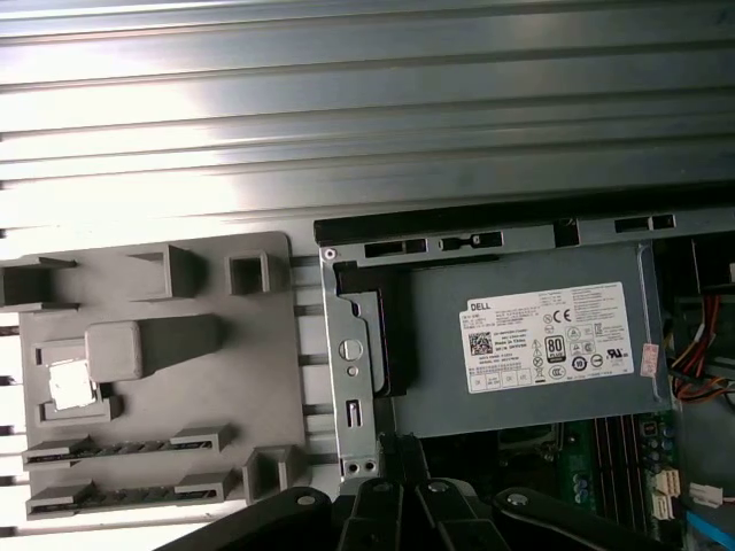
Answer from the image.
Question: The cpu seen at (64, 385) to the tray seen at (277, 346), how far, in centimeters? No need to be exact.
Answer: 16 cm

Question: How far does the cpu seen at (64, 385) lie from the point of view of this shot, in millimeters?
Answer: 345 mm

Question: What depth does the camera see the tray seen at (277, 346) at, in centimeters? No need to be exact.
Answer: 36 cm

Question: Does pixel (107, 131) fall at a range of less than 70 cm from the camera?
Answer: Yes

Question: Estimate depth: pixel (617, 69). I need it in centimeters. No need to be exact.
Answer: 37 cm

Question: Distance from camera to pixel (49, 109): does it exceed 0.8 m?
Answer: No

